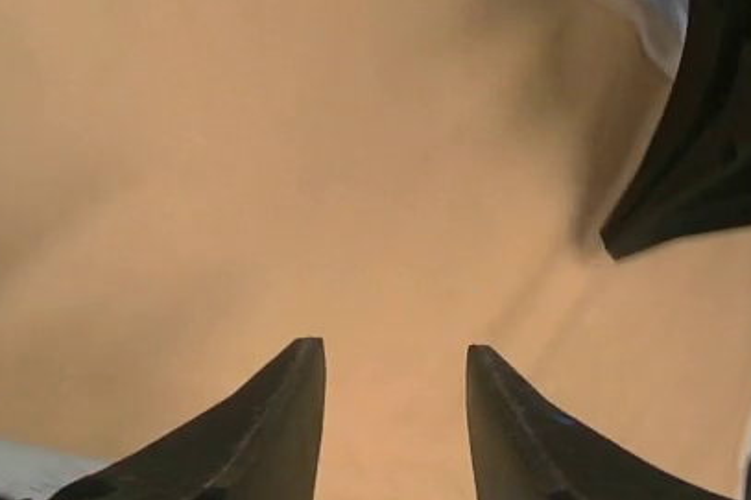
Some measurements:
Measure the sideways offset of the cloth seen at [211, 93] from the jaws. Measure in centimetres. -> left: 5.7
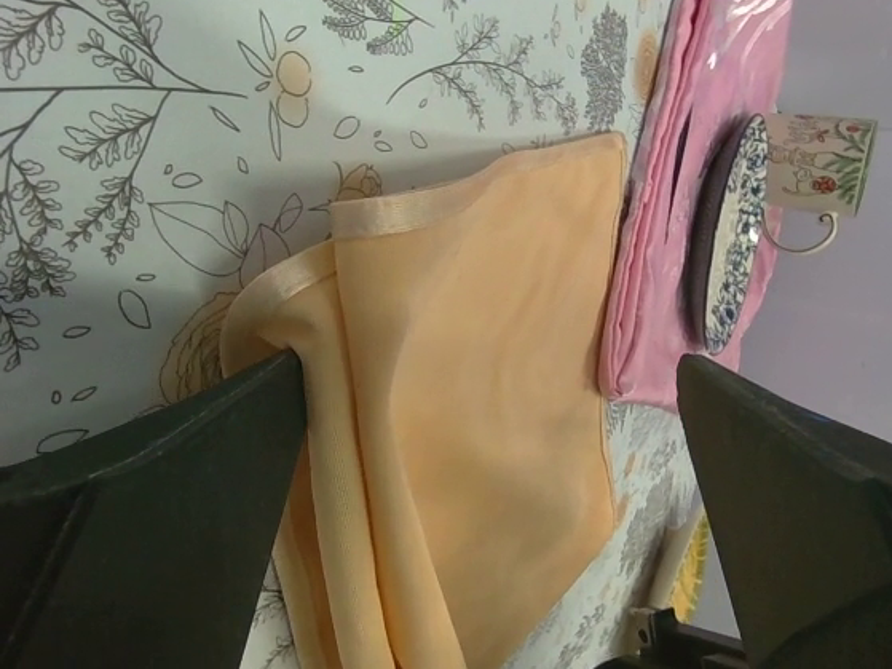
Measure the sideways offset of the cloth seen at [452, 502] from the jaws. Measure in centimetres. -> left: 1.7
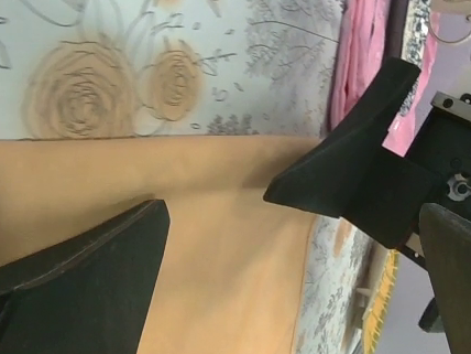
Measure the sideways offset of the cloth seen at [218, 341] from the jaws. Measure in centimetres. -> left: 3.9
